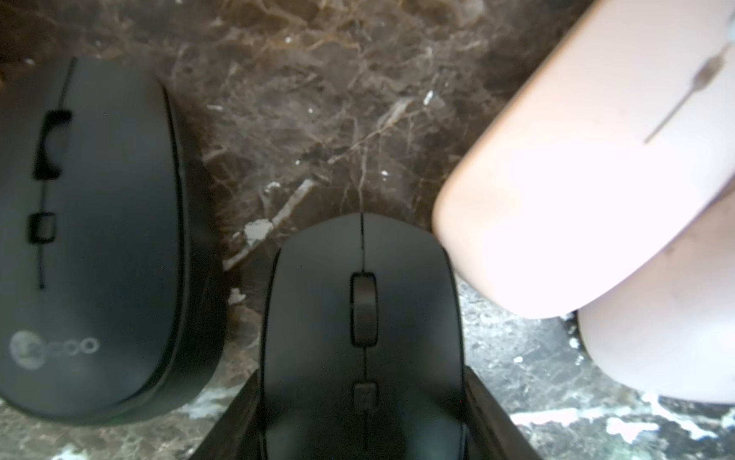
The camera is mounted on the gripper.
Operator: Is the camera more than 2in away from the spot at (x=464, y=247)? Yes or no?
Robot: Yes.
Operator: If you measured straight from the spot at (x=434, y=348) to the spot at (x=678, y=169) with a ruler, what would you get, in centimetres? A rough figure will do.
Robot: My estimate is 7cm.
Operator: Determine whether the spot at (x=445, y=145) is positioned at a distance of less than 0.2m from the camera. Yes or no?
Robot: Yes.
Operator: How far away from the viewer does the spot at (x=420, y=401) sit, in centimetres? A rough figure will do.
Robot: Roughly 7cm.
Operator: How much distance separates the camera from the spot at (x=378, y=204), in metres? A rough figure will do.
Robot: I'd estimate 0.09m.
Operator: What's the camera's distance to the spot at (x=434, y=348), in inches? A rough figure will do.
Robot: The spot at (x=434, y=348) sits about 3in away.
